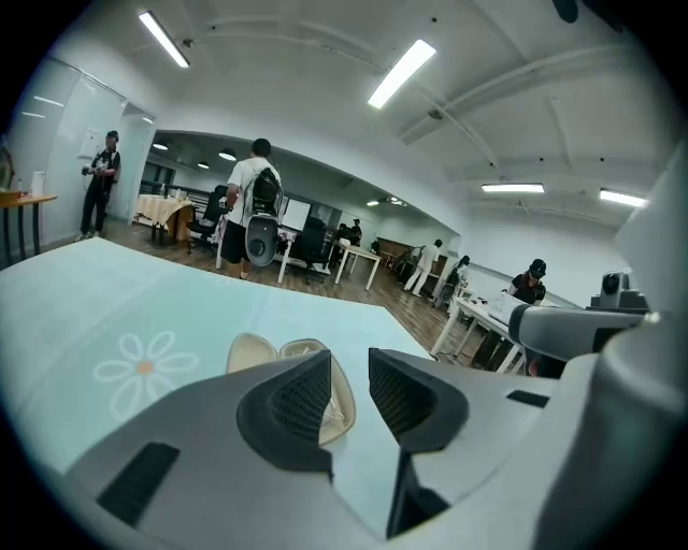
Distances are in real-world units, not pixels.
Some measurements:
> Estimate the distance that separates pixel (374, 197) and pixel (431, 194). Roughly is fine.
Around 195 cm.
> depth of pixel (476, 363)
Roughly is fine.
Pixel (476, 363) sits about 167 cm away.
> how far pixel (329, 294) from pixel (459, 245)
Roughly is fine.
About 420 cm.
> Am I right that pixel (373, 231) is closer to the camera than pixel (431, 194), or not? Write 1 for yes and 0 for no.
0
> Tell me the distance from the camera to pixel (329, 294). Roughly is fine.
Its depth is about 247 cm.
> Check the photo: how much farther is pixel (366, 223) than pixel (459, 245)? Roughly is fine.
Around 115 cm, I think.
